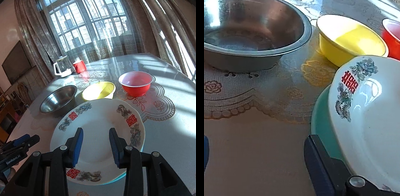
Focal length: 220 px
the white plate at (399, 127) or the steel bowl at (239, 32) in front - the white plate
the spot at (371, 61) depth (from camera) - 25.0cm
the spot at (395, 97) observed depth - 25.3cm
